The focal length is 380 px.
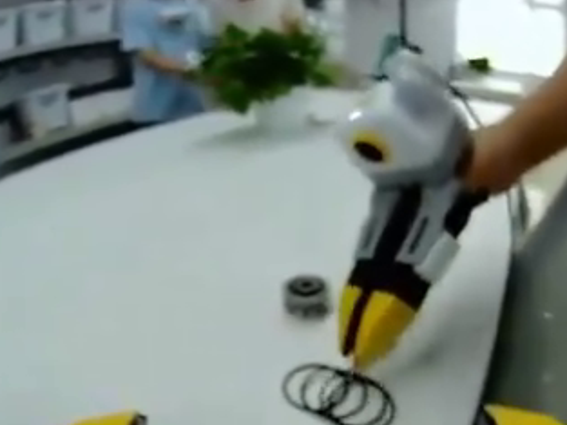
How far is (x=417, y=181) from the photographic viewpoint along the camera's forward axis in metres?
0.250

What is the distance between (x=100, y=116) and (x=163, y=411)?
8.472 ft

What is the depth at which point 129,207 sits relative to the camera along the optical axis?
1.894 ft

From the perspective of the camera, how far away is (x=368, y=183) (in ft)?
1.971

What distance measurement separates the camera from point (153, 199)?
1.957 ft

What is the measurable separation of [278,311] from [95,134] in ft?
9.125

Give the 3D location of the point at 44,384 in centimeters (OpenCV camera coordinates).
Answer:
(-19.0, 13.0, 23.7)

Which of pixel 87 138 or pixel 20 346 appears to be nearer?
pixel 20 346

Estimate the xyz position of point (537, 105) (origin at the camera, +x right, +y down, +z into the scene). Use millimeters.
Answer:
(204, -91, 255)

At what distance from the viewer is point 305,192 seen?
0.577m

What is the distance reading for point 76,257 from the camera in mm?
431

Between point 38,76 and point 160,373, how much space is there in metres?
2.765

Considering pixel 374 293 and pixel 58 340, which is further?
pixel 58 340

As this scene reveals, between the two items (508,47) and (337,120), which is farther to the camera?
(508,47)

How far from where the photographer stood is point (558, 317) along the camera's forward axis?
238 mm

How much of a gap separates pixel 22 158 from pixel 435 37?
4985 mm

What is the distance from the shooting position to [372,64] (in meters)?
5.073

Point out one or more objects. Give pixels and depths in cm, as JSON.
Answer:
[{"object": "potted plant", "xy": [261, 66], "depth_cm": 88.3}, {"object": "bare metal wheel", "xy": [305, 295], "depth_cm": 31.2}]
